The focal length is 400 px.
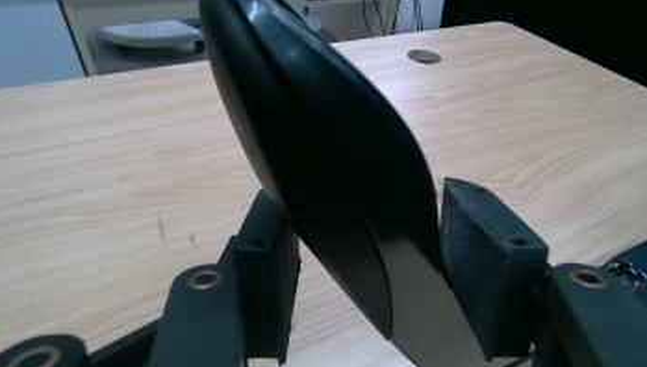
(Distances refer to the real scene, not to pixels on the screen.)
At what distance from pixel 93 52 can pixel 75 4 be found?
0.226 metres

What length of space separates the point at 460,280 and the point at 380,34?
1.819 meters

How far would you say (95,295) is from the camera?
0.265 meters

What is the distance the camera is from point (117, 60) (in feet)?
5.799

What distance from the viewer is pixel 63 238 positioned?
0.299 metres

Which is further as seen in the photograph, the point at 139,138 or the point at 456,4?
the point at 456,4

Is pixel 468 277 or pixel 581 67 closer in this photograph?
pixel 468 277

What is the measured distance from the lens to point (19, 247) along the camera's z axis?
0.291m

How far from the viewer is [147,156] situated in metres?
0.376

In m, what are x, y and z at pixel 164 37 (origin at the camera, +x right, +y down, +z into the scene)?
(-0.686, -0.626, 1.742)

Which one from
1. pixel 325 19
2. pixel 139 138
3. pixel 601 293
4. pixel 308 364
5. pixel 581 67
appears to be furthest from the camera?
pixel 325 19

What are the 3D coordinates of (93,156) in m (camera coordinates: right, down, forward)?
(-0.211, -0.025, 0.372)

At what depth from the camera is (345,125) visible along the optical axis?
6.2 centimetres

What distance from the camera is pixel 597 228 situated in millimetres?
339

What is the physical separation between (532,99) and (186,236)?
44.7cm

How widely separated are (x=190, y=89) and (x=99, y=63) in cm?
134.6

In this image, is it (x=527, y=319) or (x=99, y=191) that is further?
(x=99, y=191)

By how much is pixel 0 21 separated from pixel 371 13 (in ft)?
4.139

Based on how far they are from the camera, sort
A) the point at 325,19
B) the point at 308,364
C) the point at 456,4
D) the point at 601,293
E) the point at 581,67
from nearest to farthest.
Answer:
the point at 601,293 < the point at 308,364 < the point at 581,67 < the point at 456,4 < the point at 325,19

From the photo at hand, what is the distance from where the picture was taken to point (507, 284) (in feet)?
0.235

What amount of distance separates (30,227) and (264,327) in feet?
1.020

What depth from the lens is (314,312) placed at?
10.45 inches

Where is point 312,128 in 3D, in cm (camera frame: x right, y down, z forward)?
(-0.2, -0.8, 6.1)
